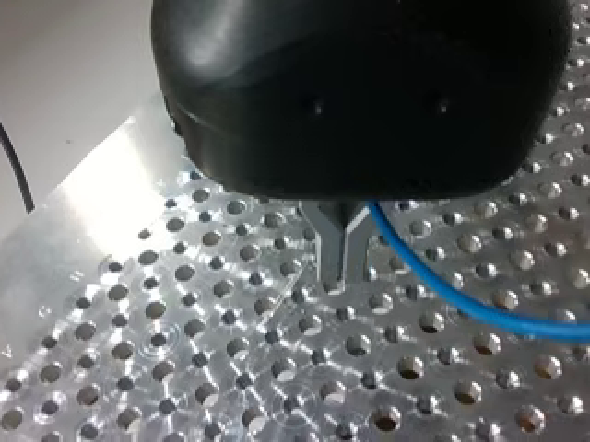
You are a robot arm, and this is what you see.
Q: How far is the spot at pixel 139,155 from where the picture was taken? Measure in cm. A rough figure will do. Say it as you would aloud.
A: twenty-nine centimetres
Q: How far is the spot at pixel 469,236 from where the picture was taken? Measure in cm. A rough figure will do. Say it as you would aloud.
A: twenty-three centimetres
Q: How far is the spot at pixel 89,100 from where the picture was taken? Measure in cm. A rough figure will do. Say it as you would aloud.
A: one hundred fifty-one centimetres
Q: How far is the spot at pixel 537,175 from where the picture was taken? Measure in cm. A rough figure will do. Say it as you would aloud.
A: twenty-four centimetres
